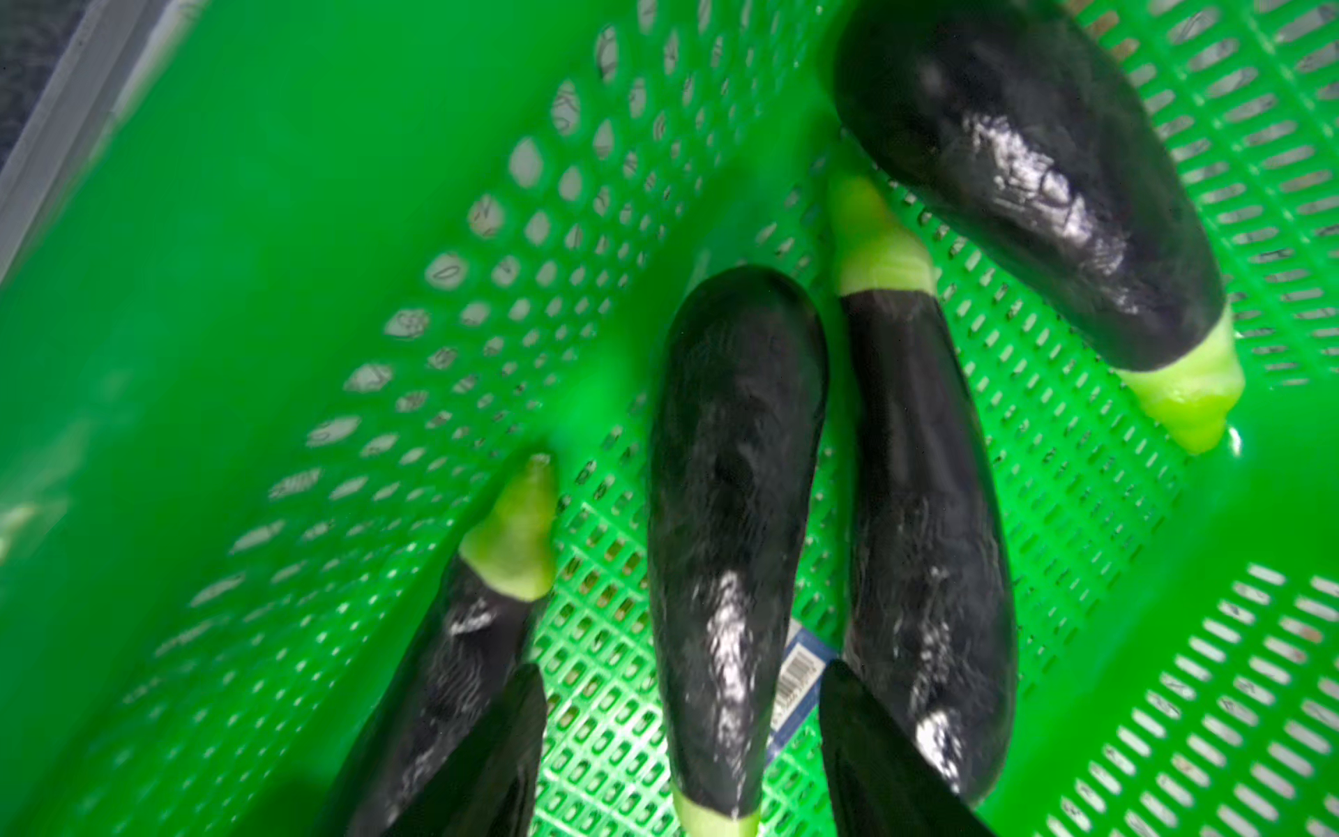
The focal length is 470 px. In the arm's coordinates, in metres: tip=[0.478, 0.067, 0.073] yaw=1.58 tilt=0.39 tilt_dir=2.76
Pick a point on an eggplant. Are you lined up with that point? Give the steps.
Eggplant: at (987, 106)
Going straight down, the gripper lands at: (669, 647)
Offset right in the picture ≈ 0.065 m
Offset up in the picture ≈ 0.107 m
Picture right, in the arm's axes = (cos(yaw), sin(yaw)) = (cos(1.58), sin(1.58)) = (-0.009, 1.000)
Picture up, in the arm's axes = (-sin(yaw), cos(yaw)) = (-1.000, -0.009)
Move = offset right × picture right + offset up × picture up = 0.065 × (-0.009, 1.000) + 0.107 × (-1.000, -0.009) = (-0.108, 0.064) m
Target = tip + move = (0.478, 0.067) + (-0.108, 0.064) = (0.370, 0.131) m
Distance to move = √((-0.108)² + 0.064²) = 0.126 m
Lined up (within 0.02 m)? 0.126 ≥ 0.02, so no
